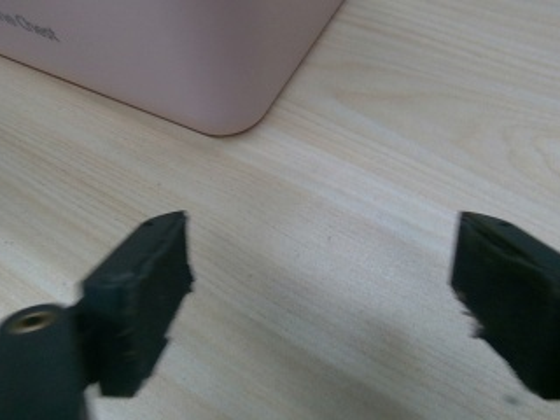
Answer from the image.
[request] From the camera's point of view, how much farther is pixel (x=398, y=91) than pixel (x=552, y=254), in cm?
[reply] Around 10.5 centimetres.
